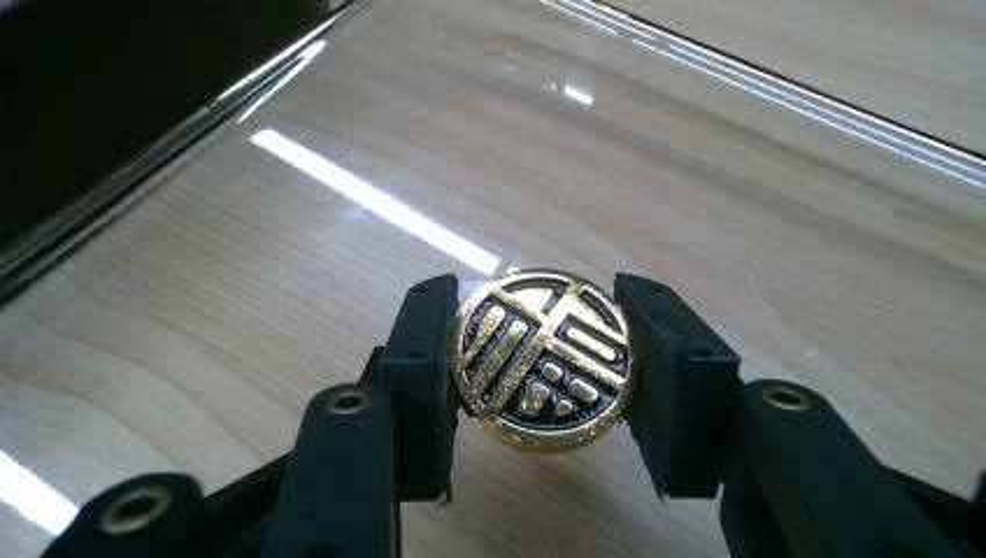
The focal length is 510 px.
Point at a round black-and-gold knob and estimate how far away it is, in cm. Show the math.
Pixel: (542, 359)
Endpoints: (545, 270), (545, 449)
Apparent size = 449 - 270 = 179 px
Actual size ≈ 3.2 cm
Distance = focal length * actual size / apparent size = 510 * 3.2 / 179 = 9.1 cm
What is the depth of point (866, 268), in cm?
15.5
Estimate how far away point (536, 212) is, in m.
0.17
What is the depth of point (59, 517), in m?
0.12
